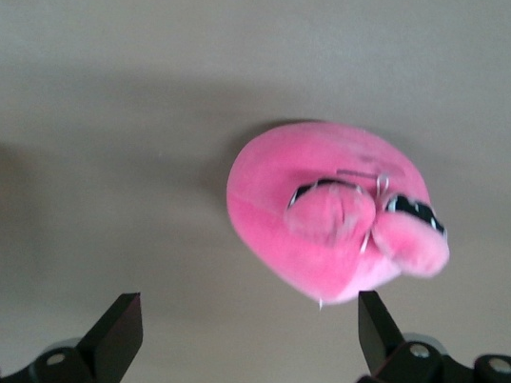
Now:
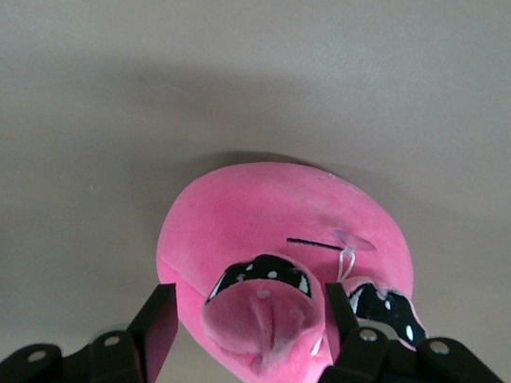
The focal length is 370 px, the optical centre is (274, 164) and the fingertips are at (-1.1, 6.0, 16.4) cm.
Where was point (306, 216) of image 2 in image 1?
[349, 156]
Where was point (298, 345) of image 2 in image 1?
[360, 225]
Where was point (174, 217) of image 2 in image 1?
[242, 163]
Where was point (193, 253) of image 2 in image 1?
[265, 186]
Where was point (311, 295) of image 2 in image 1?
[365, 197]
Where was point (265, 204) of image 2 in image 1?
[317, 148]
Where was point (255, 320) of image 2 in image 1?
[330, 208]
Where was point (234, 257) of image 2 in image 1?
[299, 184]
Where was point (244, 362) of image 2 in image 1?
[323, 238]
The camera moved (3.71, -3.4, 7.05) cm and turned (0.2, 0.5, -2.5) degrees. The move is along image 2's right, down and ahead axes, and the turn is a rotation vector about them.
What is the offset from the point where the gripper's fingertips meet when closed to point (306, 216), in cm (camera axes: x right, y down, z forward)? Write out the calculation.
Match in image 1: (349, 156)
Lens distortion: small
Without the rotation = (349, 156) rotated by (-0.2, -0.5, 2.5) degrees = (346, 161)
Shift in y = 161 − 216 = -55 px
Pixels from centre = 161 − 164 = -3 px
Depth = (focal length × move down − pixels from centre × move ahead) ÷ shift = (370 × (-3.4) − (-3) × 7.05) ÷ (-55) = (-1258 − (-21.15)) ÷ (-55) = -1236.85 ÷ (-55) = 22.5 cm
Right of the camera = (x − centre x) × depth ÷ focal length = (306 − 274) × 22.5 ÷ 370 = 1.9 cm
Down from the camera = (y − centre y) × depth ÷ focal length = (216 − 164) × 22.5 ÷ 370 = 3.2 cm
Offset = (right, down, depth) − fingertips = (1.9, 3.2, 22.5) − (-1.1, 6.0, 16.4) = (3.0, -2.8, 6.1) cm
If I closed now, would that point be between the fingertips? no
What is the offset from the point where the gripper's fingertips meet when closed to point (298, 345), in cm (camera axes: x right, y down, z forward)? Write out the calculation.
Match in image 1: (360, 225)
Lens distortion: small
Without the rotation = (360, 225) rotated by (-0.2, -0.5, 2.5) degrees = (354, 230)
Shift in y = 230 − 345 = -115 px
Pixels from centre = 230 − 164 = 66 px
Depth = (focal length × move down − pixels from centre × move ahead) ÷ shift = (370 × (-3.4) − 66 × 7.05) ÷ (-115) = (-1258 − 465.3) ÷ (-115) = -1723.3 ÷ (-115) = 15.0 cm
Right of the camera = (x − centre x) × depth ÷ focal length = (298 − 274) × 15.0 ÷ 370 = 1.0 cm
Down from the camera = (y − centre y) × depth ÷ focal length = (345 − 164) × 15.0 ÷ 370 = 7.3 cm
Offset = (right, down, depth) − fingertips = (1.0, 7.3, 15.0) − (-1.1, 6.0, 16.4) = (2.1, 1.3, -1.4) cm
If I closed now, would that point be between the fingertips? maybe
